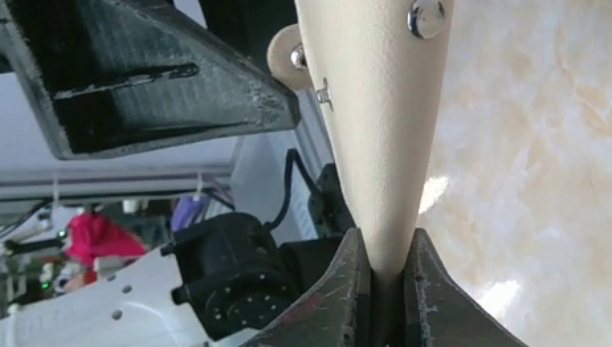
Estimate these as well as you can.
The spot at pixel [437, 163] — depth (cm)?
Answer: 40.0 cm.
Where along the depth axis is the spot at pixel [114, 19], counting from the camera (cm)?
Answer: 19.2 cm.
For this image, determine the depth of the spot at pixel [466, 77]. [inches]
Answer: 14.4 in.
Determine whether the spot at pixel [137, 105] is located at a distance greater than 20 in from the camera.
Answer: No.
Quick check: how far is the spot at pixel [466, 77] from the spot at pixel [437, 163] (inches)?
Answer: 2.6 in.
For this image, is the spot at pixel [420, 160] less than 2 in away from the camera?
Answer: No.
